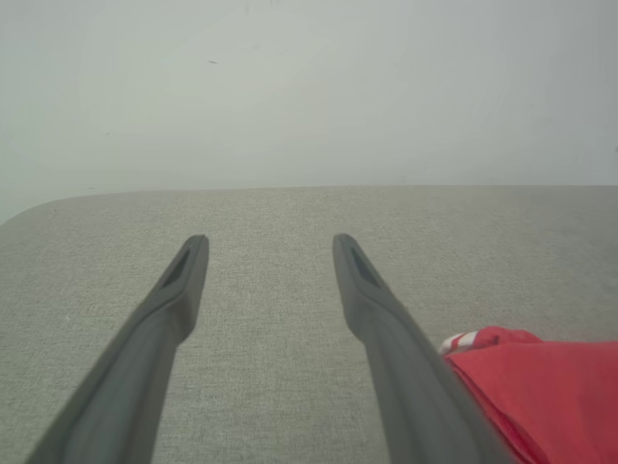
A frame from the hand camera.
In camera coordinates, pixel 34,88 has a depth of 0.51 meters.
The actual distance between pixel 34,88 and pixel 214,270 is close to 0.54 meters.
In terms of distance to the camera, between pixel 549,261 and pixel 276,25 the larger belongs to pixel 276,25.
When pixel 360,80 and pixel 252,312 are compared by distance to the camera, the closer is pixel 252,312.
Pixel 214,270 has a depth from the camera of 0.29 meters.
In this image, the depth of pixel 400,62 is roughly 0.56 meters.
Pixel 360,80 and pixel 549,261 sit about 0.41 meters from each other.
